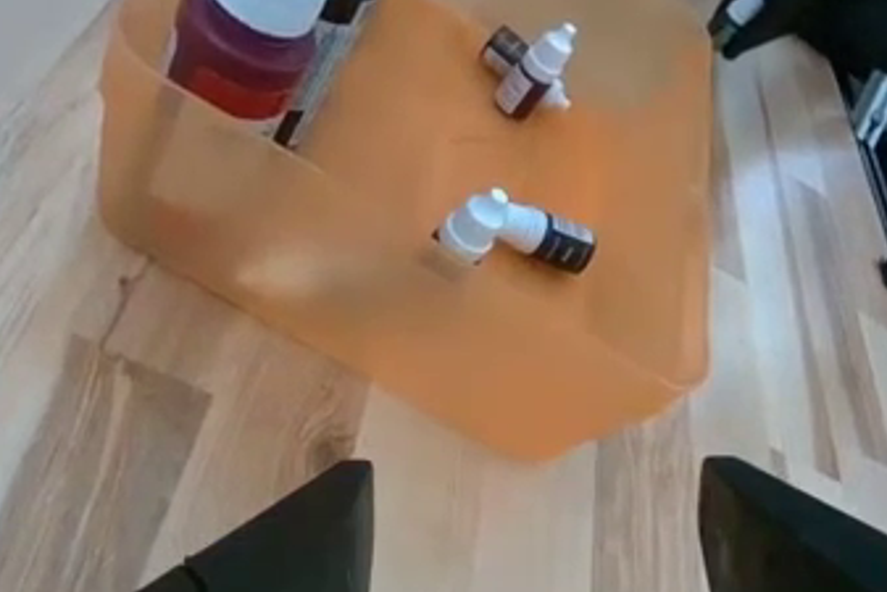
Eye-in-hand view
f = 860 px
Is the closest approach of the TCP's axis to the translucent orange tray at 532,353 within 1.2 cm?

no

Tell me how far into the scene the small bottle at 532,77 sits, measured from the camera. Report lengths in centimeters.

38.4 cm

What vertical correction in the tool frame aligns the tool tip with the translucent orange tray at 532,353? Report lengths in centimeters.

2.7 cm down

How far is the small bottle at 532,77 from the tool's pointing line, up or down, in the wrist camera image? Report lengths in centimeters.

4.1 cm up

